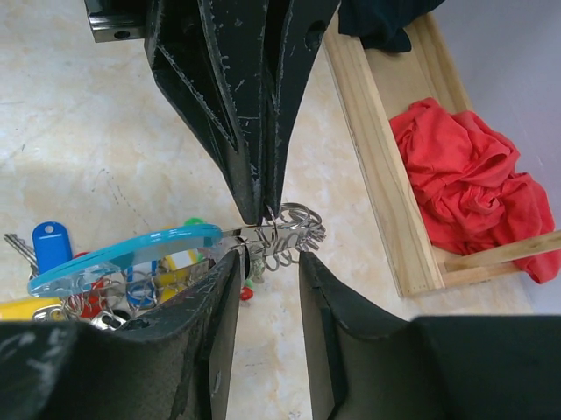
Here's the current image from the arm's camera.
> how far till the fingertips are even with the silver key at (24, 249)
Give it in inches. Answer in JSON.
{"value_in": 2.2}
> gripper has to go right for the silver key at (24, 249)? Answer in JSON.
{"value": false}
